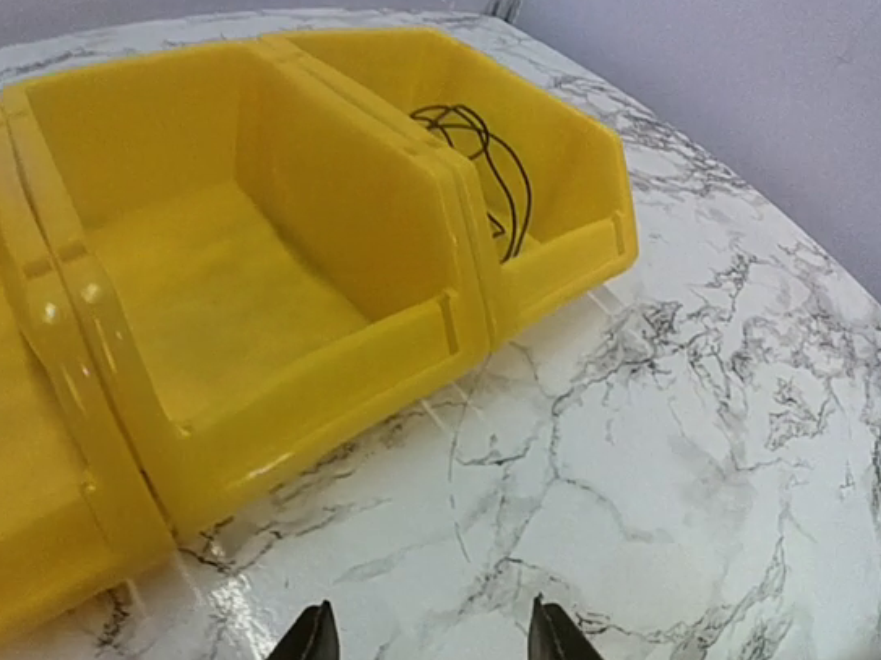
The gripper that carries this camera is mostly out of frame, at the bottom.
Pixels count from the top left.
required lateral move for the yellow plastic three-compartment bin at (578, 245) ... right
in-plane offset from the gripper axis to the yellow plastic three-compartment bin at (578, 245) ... right 0.063 m, up 0.031 m
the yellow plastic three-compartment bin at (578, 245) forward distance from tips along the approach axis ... 0.165 m
